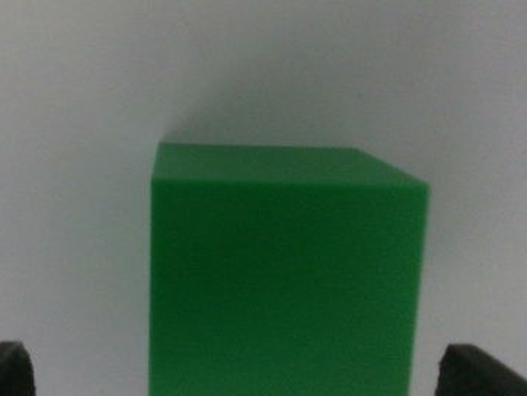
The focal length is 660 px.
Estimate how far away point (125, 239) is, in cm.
16.3
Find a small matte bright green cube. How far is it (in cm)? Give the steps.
Pixel: (281, 291)
Edge pixels: (150, 288), (418, 292)
Apparent size = sqrt((418 - 150)**2 + (292 - 288)**2) = 268 px
Physical size ~ 4.8 cm
Depth = focal length * physical size / apparent size = 660 * 4.8 / 268 = 11.8 cm
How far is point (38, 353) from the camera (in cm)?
16.9
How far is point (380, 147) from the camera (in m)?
0.159
